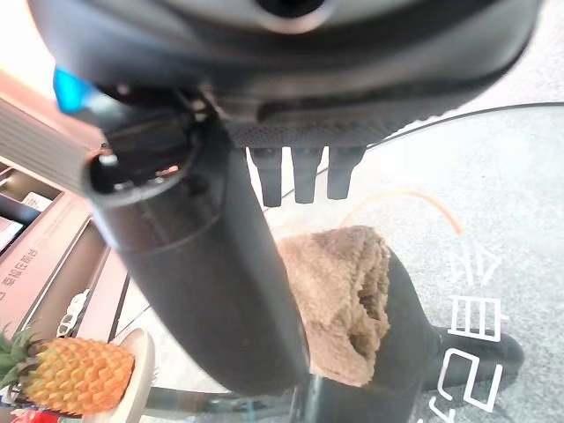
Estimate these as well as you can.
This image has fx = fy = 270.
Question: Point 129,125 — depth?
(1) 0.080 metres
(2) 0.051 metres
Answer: (2)

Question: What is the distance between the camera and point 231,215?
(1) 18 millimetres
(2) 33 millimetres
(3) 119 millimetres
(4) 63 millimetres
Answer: (4)

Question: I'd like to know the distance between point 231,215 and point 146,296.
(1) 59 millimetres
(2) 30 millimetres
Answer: (2)

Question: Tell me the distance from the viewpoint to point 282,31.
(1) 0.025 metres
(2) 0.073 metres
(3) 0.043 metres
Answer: (3)

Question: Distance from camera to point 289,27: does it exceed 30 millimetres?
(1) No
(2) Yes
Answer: (2)

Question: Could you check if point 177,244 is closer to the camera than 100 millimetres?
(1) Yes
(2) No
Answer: (1)

